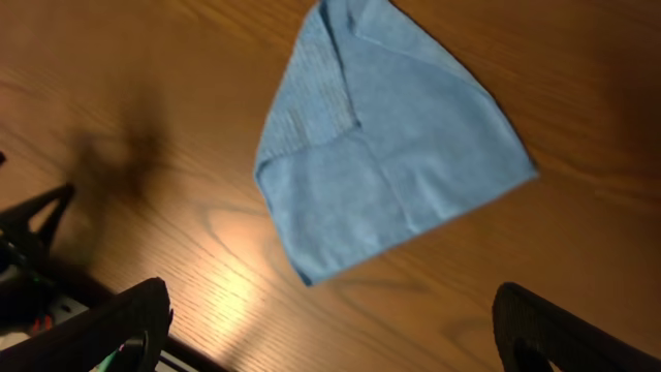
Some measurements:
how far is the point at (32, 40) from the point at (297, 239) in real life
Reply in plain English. 45.8 centimeters
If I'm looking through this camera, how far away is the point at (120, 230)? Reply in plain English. The camera is 43.5 centimeters from the point at (120, 230).
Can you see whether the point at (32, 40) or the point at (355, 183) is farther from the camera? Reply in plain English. The point at (32, 40) is further.
